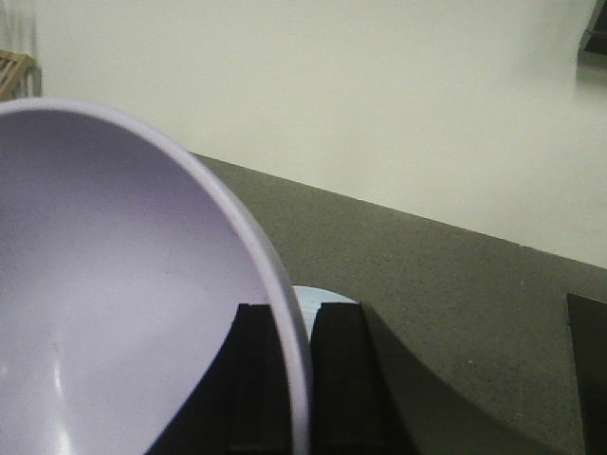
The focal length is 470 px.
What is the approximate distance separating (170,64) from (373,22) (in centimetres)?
37.6

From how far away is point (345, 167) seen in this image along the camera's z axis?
80.3 centimetres

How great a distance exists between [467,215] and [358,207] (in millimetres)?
174

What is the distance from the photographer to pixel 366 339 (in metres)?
0.096

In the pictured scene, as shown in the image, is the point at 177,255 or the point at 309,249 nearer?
the point at 177,255

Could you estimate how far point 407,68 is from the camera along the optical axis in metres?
0.695

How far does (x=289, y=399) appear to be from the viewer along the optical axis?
77 millimetres

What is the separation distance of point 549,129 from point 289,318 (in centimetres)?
67.7

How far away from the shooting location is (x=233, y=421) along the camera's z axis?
0.233 ft

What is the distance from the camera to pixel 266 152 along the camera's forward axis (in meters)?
0.850

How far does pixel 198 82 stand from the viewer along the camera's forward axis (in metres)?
0.841

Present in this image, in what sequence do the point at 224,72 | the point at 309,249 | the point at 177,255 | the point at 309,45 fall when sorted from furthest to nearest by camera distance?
the point at 224,72 → the point at 309,45 → the point at 309,249 → the point at 177,255

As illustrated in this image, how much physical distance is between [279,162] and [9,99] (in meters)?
0.579

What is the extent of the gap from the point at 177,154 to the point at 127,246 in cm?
5.8

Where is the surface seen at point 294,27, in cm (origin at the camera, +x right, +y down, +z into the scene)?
(-1.7, -28.4, 73.3)

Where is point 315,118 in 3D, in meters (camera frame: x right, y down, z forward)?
(0.017, -0.155, 0.785)

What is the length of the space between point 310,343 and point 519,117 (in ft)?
2.175

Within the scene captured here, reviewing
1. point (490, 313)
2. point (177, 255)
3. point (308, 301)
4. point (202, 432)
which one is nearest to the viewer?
point (202, 432)

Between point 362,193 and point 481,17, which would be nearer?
point 481,17

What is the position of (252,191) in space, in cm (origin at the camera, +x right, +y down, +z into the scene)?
(-8.9, -3.3, 80.3)

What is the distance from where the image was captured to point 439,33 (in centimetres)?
65.9

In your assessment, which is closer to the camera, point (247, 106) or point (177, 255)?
point (177, 255)

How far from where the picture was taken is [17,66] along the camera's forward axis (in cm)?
93.9
